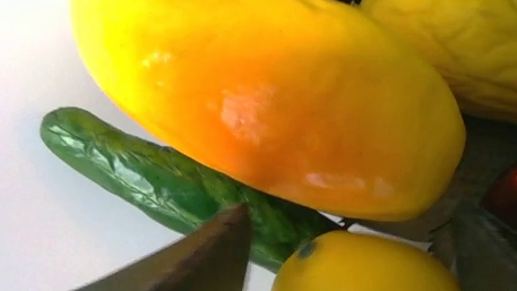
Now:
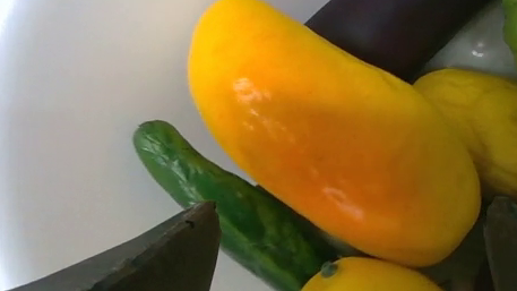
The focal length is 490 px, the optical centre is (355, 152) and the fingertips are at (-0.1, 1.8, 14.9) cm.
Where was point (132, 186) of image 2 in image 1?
[56, 184]
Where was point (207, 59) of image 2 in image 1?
[90, 24]
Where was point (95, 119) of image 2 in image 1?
out of view
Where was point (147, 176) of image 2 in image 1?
[69, 170]
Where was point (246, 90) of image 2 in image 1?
[141, 51]
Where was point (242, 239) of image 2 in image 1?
[193, 219]
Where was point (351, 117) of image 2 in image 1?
[269, 59]
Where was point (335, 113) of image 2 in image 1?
[248, 58]
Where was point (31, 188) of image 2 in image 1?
out of view
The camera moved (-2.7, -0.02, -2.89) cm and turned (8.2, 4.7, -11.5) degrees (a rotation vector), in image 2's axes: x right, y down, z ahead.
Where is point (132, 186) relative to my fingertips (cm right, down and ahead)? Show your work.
In image 1: (56, 184)
Lens distortion: small
Corrected for the turn = (56, 184) rotated by (-8.2, -4.7, 11.5) degrees = (-14, 190)
Disparity in x = -14 - 132 = -146 px
Pixels from centre = -14 - 355 = -369 px
Depth = (focal length · move right - pixels from centre · move ahead) / disparity = (490 · (-2.7) - (-369) · (-2.89)) / (-146) = (-1323 - 1066.41) / (-146) = -2389.41 / (-146) = 16.4 cm
Right of the camera = (x - centre x) · depth / focal length = (132 - 355) · 16.4 / 490 = -7.5 cm
Down from the camera = (y - centre y) · depth / focal length = (186 - 152) · 16.4 / 490 = 1.1 cm
Offset = (right, down, depth) - fingertips = (-7.5, 1.1, 16.4) - (-0.1, 1.8, 14.9) = (-7.4, -0.7, 1.5) cm
Would closing now pinch that exact spot? no
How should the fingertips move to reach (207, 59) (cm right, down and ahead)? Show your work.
In image 1: (90, 24)
Lens distortion: small
Corrected for the turn = (90, 24) rotated by (-8.2, -4.7, 11.5) degrees = (71, 38)
Disparity in x = 71 - 207 = -136 px
Pixels from centre = 71 - 355 = -284 px
Depth = (focal length · move right - pixels from centre · move ahead) / disparity = (490 · (-2.7) - (-284) · (-2.89)) / (-136) = (-1323 - 820.76) / (-136) = -2143.76 / (-136) = 15.8 cm
Right of the camera = (x - centre x) · depth / focal length = (207 - 355) · 15.8 / 490 = -4.8 cm
Down from the camera = (y - centre y) · depth / focal length = (59 - 152) · 15.8 / 490 = -3.0 cm
Offset = (right, down, depth) - fingertips = (-4.8, -3.0, 15.8) - (-0.1, 1.8, 14.9) = (-4.7, -4.8, 0.9) cm
Would closing now pinch that exact spot? no
